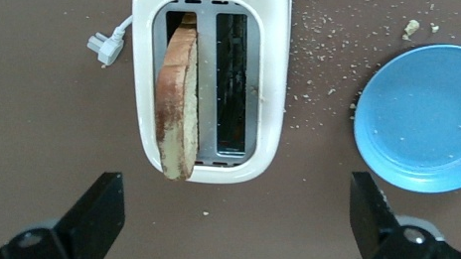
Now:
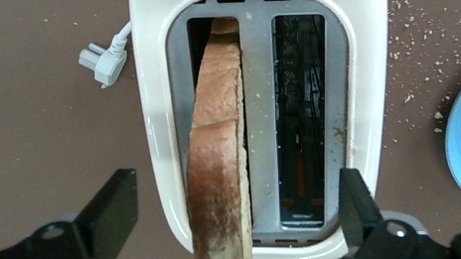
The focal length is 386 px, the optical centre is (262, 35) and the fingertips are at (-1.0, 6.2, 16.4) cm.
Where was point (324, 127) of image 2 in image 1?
[246, 86]
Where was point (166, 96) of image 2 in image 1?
[149, 58]
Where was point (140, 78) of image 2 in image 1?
[134, 45]
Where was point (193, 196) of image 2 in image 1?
[158, 99]
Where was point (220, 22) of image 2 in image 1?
[187, 17]
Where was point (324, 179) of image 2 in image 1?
[245, 120]
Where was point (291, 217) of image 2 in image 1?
[225, 149]
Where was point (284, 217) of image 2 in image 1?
[220, 148]
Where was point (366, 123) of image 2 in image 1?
[270, 83]
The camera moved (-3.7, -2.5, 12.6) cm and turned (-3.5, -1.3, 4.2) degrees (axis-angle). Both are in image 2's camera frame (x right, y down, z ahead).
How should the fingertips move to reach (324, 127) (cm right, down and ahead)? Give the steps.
In image 1: (246, 86)
Lens distortion: small
With the camera's turn undone = (246, 86) rotated by (3.5, 1.3, -4.2) degrees = (258, 63)
Shift in x = 258 - 324 = -66 px
Pixels from centre = 258 - 262 = -4 px
Depth = (focal length × move right - pixels from centre × move ahead) / shift = (386 × (-3.7) - (-4) × 12.6) / (-66) = (-1428.2 - (-50.4)) / (-66) = -1377.8 / (-66) = 20.9 cm
Right of the camera = (x - centre x) × depth / focal length = (324 - 262) × 20.9 / 386 = 3.4 cm
Down from the camera = (y - centre y) × depth / focal length = (127 - 35) × 20.9 / 386 = 5.0 cm
From the fingertips = (right, down, depth) - fingertips = (3.4, 5.0, 20.9) - (-1.0, 6.2, 16.4) = (4.4, -1.2, 4.5) cm
Is that point where the fingertips would close? no
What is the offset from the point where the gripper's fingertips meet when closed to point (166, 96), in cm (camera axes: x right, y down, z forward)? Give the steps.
In image 1: (149, 58)
Lens distortion: small
With the camera's turn undone = (149, 58) rotated by (3.5, 1.3, -4.2) degrees = (160, 42)
Shift in y = 42 - 96 = -54 px
Pixels from centre = 42 - 35 = 7 px
Depth = (focal length × move down - pixels from centre × move ahead) / shift = (386 × (-2.5) - 7 × 12.6) / (-54) = (-965 - 88.2) / (-54) = -1053.2 / (-54) = 19.5 cm
Right of the camera = (x - centre x) × depth / focal length = (166 - 262) × 19.5 / 386 = -4.8 cm
Down from the camera = (y - centre y) × depth / focal length = (96 - 35) × 19.5 / 386 = 3.1 cm
From the fingertips = (right, down, depth) - fingertips = (-4.8, 3.1, 19.5) - (-1.0, 6.2, 16.4) = (-3.8, -3.1, 3.1) cm
Is that point where the fingertips would close? no
